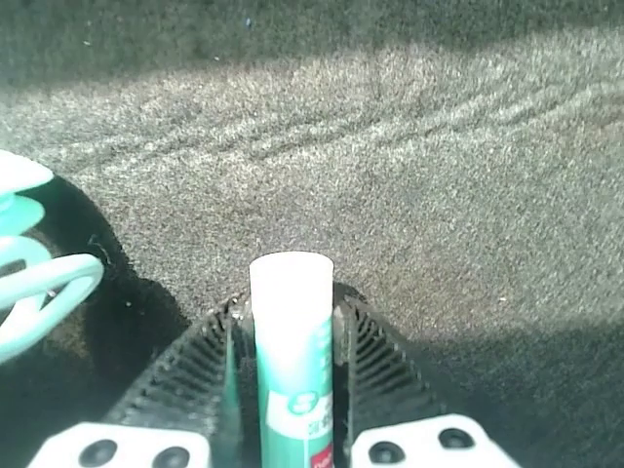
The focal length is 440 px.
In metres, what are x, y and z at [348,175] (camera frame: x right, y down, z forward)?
(0.013, -0.017, 0.142)

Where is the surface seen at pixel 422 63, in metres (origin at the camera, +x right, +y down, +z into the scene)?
(0.036, -0.051, 0.139)

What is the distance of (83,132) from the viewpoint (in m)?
0.14

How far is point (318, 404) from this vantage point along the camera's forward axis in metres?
0.12

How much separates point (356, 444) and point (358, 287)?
7.3cm

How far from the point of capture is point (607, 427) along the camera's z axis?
0.15m

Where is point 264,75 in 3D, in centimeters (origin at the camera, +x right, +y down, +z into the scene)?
(-1.3, -4.8, 13.9)

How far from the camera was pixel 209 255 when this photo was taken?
143 millimetres

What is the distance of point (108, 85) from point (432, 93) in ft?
0.33

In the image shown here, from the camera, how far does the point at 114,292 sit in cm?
14.6

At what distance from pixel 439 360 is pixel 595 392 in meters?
0.05

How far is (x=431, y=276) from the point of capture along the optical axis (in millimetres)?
145

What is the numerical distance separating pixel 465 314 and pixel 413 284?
0.02 meters

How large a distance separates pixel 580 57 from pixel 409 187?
0.218 ft

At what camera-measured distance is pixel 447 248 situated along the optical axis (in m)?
0.14

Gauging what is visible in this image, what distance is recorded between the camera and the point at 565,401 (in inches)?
5.83

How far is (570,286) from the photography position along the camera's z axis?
145 mm
